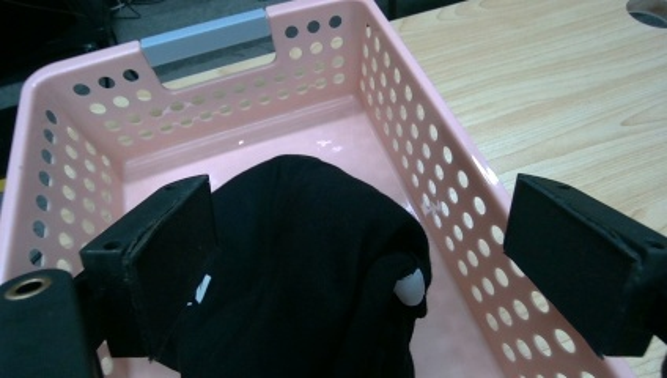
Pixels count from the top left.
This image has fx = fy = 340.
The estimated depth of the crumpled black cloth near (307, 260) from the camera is 12 centimeters.
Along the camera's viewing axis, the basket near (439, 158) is 18 centimeters out.
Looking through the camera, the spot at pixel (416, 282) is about 11 centimeters away.
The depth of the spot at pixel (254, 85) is 25 centimeters.
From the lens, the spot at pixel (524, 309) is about 15 centimeters away.
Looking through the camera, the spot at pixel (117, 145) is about 24 centimeters away.
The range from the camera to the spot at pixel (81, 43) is 119 centimeters.
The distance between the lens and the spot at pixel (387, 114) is 23 centimeters.
